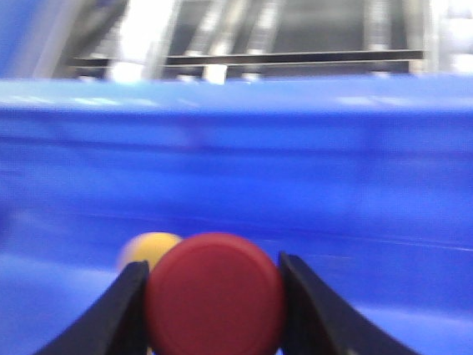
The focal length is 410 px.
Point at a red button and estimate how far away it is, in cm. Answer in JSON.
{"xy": [214, 292], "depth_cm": 9.9}
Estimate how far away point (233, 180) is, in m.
0.195
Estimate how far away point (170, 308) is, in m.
0.097
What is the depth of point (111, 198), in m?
0.256
